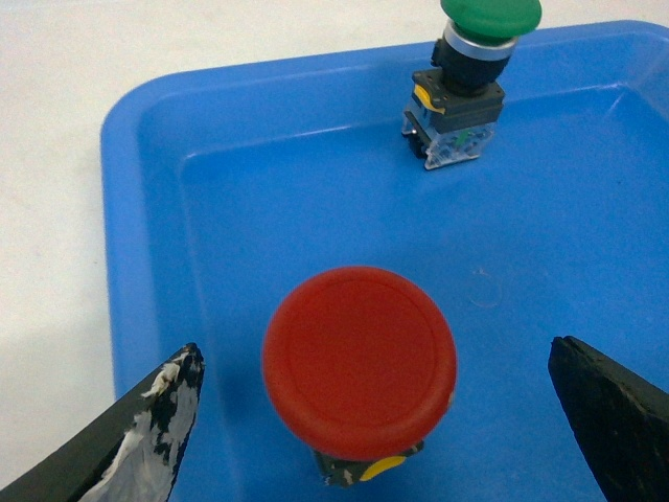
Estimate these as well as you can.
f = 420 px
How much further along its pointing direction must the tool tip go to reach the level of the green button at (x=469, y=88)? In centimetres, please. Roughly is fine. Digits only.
11
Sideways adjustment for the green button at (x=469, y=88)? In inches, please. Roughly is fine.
right: 2
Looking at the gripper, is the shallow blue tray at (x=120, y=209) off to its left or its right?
left
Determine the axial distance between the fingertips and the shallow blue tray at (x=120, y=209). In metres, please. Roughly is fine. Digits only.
0.06
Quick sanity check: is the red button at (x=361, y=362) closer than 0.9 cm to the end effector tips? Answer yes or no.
No
